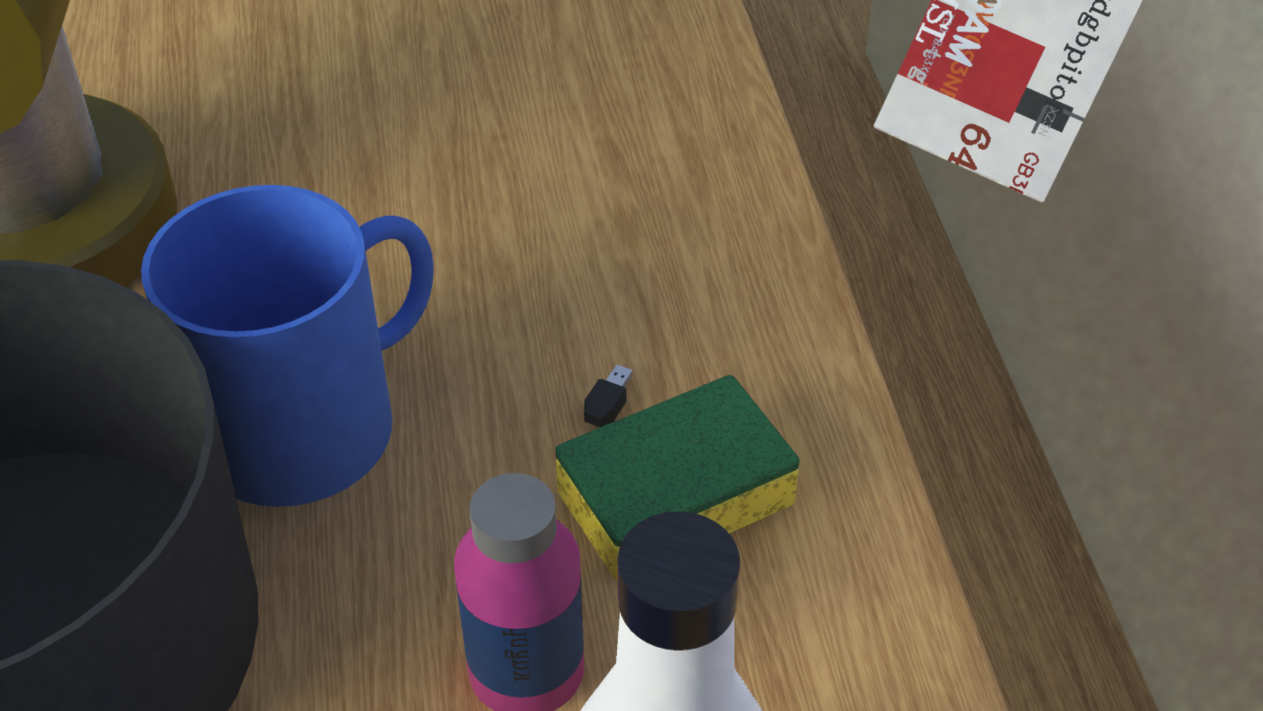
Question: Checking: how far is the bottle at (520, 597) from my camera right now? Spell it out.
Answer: Fifty-eight centimetres

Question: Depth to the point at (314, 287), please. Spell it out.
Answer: Seventy-three centimetres

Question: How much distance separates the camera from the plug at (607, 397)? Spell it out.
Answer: Seventy-four centimetres

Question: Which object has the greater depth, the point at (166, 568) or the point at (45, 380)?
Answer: The point at (45, 380)

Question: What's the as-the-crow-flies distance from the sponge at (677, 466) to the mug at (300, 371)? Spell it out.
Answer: Sixteen centimetres

